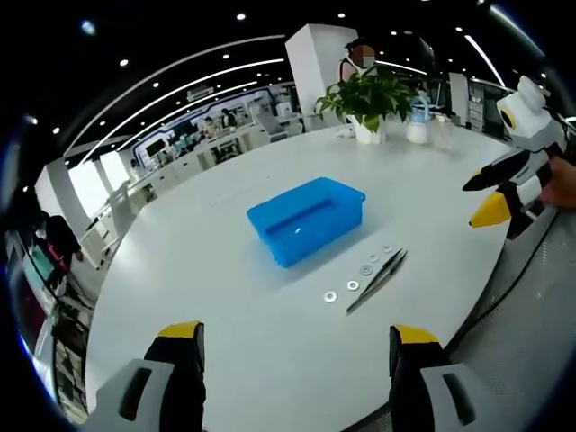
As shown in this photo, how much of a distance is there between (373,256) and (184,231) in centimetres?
45.3

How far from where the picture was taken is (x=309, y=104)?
271.2 centimetres

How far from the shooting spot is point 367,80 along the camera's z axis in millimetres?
475

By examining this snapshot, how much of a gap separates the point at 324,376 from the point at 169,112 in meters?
5.823

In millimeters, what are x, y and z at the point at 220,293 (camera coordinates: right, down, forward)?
(-119, 92, 264)

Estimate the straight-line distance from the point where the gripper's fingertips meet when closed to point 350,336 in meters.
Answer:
0.098

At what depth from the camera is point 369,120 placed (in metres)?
0.563

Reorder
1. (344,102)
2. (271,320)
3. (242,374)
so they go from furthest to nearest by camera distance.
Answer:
(344,102) → (271,320) → (242,374)

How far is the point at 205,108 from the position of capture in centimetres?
380.4

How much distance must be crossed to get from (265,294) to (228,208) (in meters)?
0.312

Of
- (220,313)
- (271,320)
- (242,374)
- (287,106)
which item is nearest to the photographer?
(242,374)

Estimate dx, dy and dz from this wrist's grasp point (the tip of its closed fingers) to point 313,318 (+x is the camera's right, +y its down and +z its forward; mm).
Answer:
(15, 40, 92)

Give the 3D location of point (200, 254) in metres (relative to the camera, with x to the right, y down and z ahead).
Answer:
(-0.201, 0.042, 0.353)

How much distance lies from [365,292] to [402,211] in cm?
19.0

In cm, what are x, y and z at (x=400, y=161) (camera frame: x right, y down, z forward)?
(31.5, -22.1, 49.2)

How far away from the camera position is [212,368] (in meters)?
0.171

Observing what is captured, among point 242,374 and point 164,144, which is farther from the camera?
point 164,144

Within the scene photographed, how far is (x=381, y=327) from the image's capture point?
177mm

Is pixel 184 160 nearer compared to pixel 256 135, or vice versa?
pixel 184 160

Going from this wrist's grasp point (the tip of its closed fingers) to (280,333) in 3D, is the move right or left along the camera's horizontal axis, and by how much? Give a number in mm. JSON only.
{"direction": "left", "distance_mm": 24}

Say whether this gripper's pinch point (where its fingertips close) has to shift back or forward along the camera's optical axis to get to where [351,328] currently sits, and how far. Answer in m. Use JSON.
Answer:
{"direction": "forward", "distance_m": 0.071}

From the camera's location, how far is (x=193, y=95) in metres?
3.458

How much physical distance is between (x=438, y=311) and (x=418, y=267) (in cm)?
7.1

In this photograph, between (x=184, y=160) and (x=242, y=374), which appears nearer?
(x=242, y=374)

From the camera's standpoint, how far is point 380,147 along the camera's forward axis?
628 millimetres

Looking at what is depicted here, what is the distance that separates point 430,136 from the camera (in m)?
0.542

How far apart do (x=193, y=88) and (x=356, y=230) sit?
220.30 inches
